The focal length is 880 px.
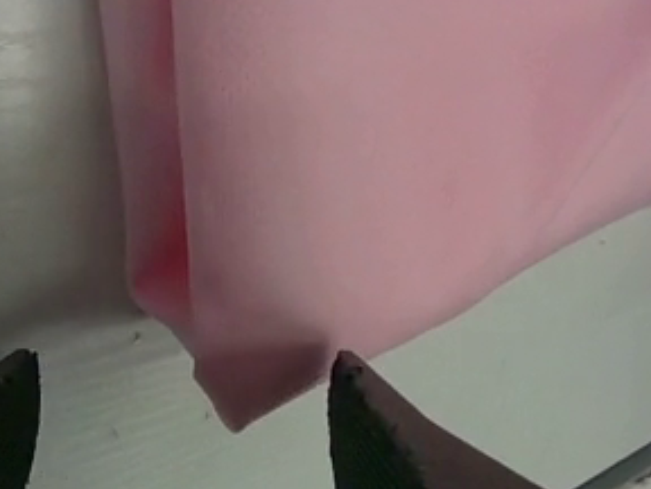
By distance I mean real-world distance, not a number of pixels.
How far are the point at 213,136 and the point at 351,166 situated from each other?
0.091 feet

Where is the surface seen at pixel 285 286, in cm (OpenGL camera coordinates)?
(-0.7, -0.7, -14.6)

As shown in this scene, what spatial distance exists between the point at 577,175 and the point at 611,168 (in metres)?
0.02

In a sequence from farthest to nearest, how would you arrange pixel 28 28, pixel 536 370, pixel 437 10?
pixel 536 370, pixel 437 10, pixel 28 28

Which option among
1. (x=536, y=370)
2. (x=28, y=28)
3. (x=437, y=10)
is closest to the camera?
(x=28, y=28)

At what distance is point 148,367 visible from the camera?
0.569 feet

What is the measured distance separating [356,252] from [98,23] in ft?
0.19

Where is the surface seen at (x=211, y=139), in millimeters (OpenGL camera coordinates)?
(-17, 16, -130)

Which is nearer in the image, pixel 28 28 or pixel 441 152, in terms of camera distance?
pixel 28 28

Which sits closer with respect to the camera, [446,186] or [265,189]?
[265,189]

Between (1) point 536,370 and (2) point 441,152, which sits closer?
(2) point 441,152

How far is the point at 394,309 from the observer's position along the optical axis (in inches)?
6.53

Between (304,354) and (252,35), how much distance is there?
0.06m

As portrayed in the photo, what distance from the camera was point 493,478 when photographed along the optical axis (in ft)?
0.32

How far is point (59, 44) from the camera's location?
13.4 cm

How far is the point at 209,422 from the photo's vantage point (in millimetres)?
192

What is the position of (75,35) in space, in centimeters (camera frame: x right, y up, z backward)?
(-3.9, 3.3, -13.5)

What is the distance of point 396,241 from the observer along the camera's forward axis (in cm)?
16.1

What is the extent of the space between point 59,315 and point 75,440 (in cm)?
2.9

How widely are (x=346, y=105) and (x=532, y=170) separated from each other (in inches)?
2.20

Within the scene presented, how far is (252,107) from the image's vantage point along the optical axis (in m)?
0.13

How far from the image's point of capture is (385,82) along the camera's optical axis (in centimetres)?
15.0

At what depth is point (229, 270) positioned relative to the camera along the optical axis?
13.8cm
